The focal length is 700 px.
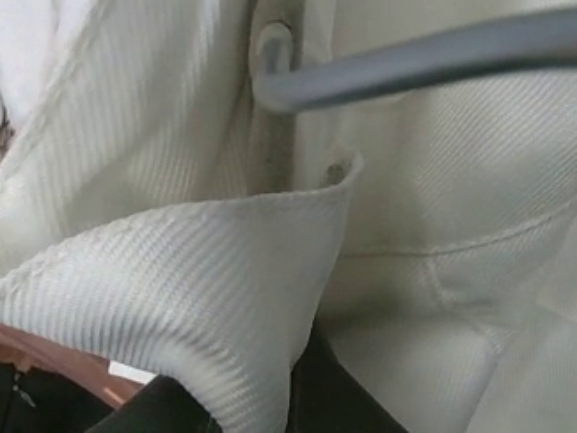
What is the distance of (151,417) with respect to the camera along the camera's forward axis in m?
0.083

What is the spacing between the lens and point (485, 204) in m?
0.155

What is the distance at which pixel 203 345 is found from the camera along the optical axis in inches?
3.24

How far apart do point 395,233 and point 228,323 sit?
84 millimetres

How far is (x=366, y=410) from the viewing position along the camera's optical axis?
0.277 feet

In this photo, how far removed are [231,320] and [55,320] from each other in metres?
0.021

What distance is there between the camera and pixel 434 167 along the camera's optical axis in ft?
0.511

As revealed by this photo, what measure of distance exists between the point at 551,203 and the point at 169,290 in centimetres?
10.3

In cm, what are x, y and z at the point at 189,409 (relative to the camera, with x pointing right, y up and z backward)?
(-1.2, -2.4, -8.6)

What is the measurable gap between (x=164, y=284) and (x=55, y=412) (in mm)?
319

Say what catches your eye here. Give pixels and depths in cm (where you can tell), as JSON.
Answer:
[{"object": "skirt", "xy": [178, 311], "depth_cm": 8.0}, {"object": "grey curved tube", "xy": [551, 36]}]

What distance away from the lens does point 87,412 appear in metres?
0.366

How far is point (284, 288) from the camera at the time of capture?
0.094 m

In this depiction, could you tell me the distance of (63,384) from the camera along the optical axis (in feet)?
1.188

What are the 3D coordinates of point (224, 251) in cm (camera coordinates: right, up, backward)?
(-0.8, -0.4, -8.3)
